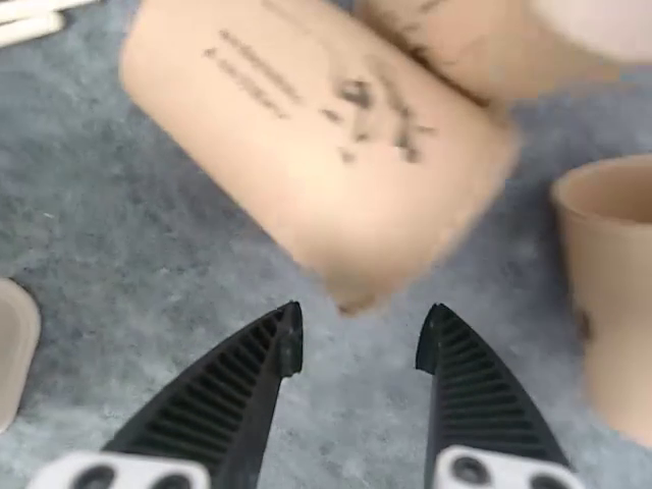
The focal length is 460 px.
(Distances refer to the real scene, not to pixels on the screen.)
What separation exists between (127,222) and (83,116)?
40mm

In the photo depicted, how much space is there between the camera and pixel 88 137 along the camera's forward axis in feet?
0.538

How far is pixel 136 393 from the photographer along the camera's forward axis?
0.624 feet

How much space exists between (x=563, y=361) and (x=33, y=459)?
0.759 ft

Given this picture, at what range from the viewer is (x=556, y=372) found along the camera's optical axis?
20.6cm

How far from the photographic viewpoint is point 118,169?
0.167m

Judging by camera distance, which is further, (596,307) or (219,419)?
(596,307)

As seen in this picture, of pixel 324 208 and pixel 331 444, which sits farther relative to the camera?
pixel 331 444

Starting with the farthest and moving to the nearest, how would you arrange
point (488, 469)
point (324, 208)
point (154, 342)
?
point (154, 342) > point (324, 208) > point (488, 469)

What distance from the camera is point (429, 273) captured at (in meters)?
0.188

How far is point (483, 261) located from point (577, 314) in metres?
0.038

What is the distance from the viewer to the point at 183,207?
0.565ft

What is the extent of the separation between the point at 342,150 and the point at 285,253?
0.253ft

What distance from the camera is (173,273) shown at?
0.178m

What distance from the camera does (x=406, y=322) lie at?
7.58 inches

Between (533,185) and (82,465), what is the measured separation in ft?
0.565

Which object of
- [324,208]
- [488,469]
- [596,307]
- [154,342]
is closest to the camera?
[488,469]

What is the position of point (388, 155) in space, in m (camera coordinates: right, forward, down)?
(0.016, 0.109, -0.020)

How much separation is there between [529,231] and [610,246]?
0.153 feet

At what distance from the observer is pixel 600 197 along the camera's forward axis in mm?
175

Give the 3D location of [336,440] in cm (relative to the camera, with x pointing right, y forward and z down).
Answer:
(0.7, 20.4, 8.9)

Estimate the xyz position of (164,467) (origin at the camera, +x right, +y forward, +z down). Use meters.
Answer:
(-0.025, 0.074, 0.036)

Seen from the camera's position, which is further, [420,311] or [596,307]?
[420,311]
